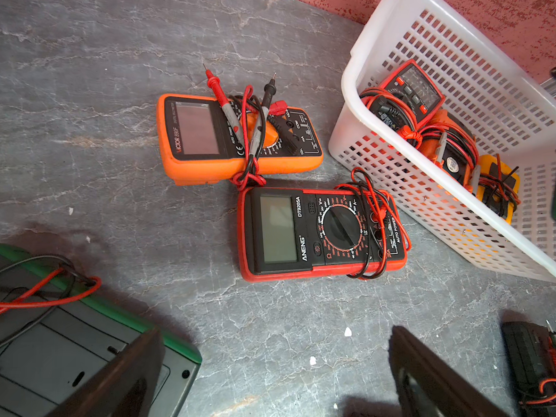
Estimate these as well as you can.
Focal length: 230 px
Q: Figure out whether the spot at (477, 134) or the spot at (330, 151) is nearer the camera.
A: The spot at (330, 151).
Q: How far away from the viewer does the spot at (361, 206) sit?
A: Approximately 258mm.
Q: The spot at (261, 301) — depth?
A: Approximately 234mm.
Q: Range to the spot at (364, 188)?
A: Approximately 266mm.
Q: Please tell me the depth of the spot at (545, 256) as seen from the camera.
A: Approximately 225mm.
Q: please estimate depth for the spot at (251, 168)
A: Approximately 224mm.
